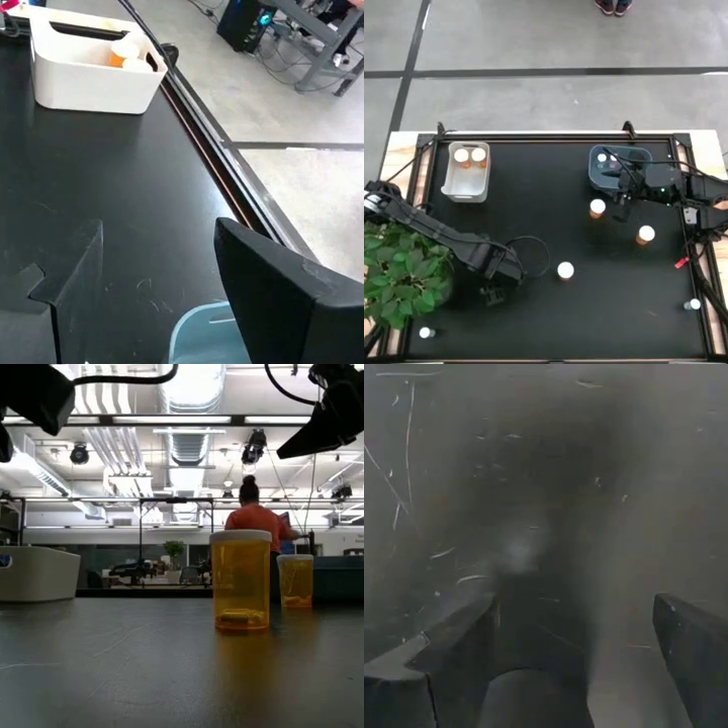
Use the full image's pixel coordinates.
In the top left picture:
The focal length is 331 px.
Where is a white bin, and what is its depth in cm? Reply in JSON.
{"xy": [91, 71], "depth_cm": 44.5}
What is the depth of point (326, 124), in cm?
276.6
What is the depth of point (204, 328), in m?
0.260
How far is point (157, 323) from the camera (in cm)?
30.6
